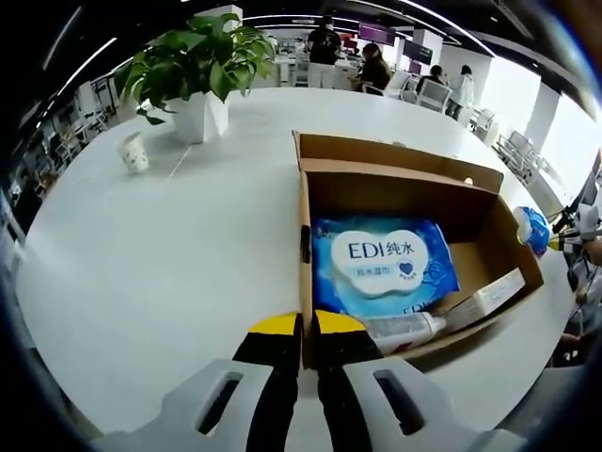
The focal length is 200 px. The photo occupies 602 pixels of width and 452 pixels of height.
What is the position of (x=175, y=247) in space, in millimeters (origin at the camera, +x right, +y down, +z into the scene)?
(-171, 30, 216)

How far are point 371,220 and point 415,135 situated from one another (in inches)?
17.95

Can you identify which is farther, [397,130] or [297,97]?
[297,97]

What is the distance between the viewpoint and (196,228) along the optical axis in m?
0.237

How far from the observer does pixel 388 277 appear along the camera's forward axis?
0.563ft

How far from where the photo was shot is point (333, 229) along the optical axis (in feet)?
0.673

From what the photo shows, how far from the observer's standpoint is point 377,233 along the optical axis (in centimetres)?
20.4

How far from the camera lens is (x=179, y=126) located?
1.141ft

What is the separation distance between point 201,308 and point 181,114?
0.390 metres

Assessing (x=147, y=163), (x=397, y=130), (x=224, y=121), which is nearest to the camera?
(x=147, y=163)

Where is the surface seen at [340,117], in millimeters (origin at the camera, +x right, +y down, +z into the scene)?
(97, -309, 510)

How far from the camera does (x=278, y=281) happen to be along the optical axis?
0.657ft

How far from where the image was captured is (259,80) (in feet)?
7.606

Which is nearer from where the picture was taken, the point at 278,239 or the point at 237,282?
the point at 237,282

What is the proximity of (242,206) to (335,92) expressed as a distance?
76.0 cm

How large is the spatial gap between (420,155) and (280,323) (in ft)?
1.208

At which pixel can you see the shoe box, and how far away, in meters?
(474, 222), 0.228 meters

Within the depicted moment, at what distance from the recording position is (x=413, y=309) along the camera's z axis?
15.4 centimetres
